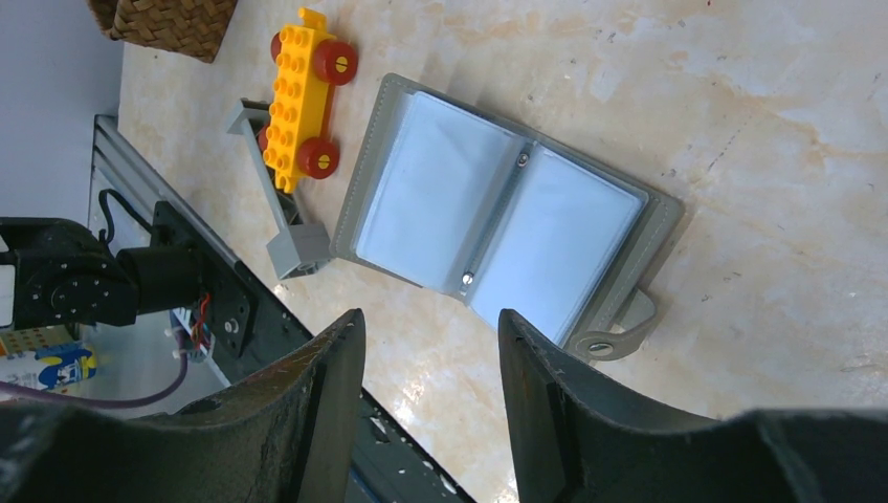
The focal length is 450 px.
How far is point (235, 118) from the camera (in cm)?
33.7
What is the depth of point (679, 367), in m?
0.202
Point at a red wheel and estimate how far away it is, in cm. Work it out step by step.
Location: (334, 62)
Edge pixels: (313, 55), (356, 69)
Size in pixels = √((356 - 313)² + (69 - 55)²) = 45 px
Real size ≈ 2.8 cm
Depth = focal length × real size / size in pixels = 450 × 2.8 / 45 = 28.0 cm
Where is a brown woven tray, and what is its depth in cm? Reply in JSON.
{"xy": [180, 26], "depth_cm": 35.3}
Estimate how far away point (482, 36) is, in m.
0.242
